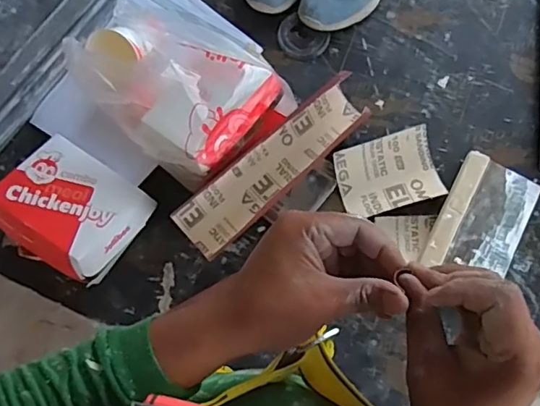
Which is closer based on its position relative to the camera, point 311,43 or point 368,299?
point 368,299

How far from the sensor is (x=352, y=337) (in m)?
0.689

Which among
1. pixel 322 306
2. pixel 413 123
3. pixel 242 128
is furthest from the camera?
pixel 413 123

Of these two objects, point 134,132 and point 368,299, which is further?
point 134,132

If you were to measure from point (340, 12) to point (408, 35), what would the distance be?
0.383 feet

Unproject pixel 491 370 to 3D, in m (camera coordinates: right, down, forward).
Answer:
(0.128, 0.097, 0.289)

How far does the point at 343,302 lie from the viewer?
0.336 m

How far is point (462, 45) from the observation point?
806 mm

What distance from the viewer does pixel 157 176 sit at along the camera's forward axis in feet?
2.486

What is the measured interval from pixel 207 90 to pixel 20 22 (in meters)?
0.376

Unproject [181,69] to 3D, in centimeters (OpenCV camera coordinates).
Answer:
(-11.0, -16.6, 67.3)

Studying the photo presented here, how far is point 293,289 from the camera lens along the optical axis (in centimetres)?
33.6

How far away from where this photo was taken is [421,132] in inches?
29.25

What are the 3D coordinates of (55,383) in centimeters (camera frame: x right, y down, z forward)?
(-14.3, 12.3, 35.3)

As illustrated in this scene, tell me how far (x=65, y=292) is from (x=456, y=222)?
0.549m

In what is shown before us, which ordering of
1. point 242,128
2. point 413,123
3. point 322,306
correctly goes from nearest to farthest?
point 322,306
point 242,128
point 413,123

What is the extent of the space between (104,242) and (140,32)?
293 mm

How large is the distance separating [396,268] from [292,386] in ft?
0.483

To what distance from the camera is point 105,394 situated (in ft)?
1.146

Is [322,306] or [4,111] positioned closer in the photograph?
[322,306]

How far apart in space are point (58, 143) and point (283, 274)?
486 millimetres

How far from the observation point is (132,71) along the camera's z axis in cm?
68.6

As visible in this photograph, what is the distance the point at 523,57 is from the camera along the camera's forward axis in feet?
2.606
